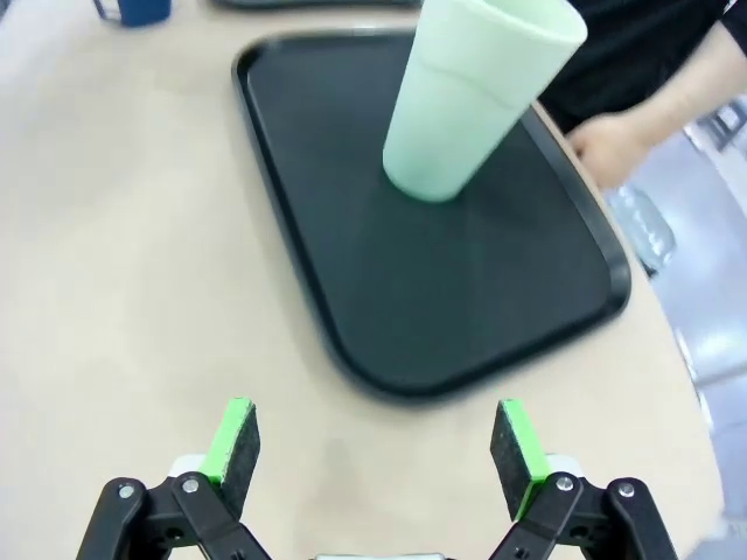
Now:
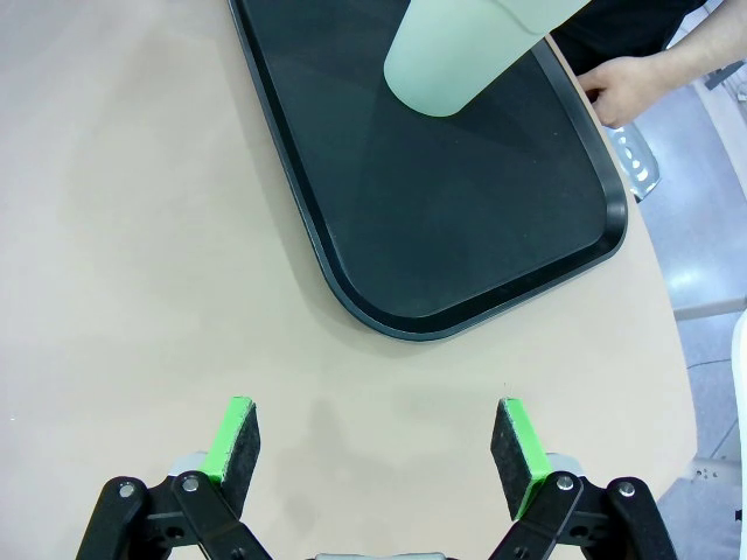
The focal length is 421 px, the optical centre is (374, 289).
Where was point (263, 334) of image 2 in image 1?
[266, 401]
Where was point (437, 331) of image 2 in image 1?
[437, 399]
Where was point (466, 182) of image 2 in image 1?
[464, 257]
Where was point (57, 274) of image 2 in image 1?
[75, 334]
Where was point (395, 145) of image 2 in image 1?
[394, 224]
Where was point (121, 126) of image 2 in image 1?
[141, 204]
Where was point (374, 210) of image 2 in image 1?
[374, 285]
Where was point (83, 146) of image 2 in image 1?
[105, 220]
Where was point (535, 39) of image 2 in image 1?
[514, 113]
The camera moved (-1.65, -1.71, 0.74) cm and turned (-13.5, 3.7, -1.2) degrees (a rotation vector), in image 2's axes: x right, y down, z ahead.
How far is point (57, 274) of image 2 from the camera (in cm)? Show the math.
Same point in image 1: (75, 334)
Lens distortion: too large to triangulate
Estimated depth ≈ 19.5 cm
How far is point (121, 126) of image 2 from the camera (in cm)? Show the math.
Same point in image 1: (141, 204)
Lens distortion: too large to triangulate
Estimated depth ≈ 21.8 cm
